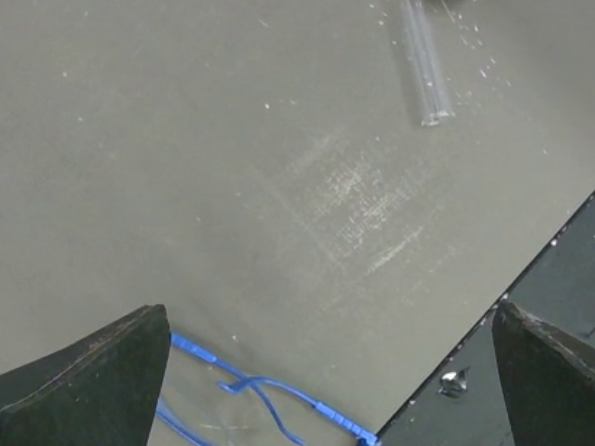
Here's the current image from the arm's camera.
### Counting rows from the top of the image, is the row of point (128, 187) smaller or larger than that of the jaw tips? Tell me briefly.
The row number is smaller for point (128, 187).

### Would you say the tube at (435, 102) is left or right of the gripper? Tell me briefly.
Right, that's it.

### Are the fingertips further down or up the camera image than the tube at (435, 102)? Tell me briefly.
The fingertips are further down in the camera image.

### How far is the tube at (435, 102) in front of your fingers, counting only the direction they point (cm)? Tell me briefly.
I'd say 23.6 centimetres.

